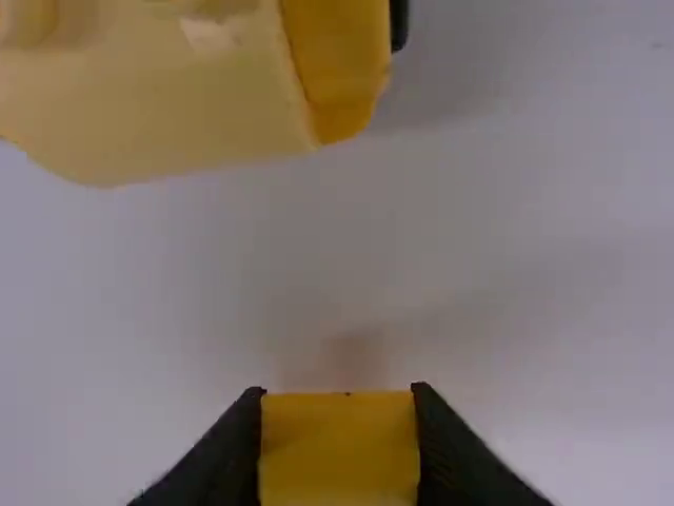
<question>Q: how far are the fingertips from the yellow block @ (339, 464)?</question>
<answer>0.018 m</answer>
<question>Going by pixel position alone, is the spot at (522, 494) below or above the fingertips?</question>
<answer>below</answer>
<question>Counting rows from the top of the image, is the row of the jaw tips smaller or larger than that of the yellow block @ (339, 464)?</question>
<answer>smaller</answer>
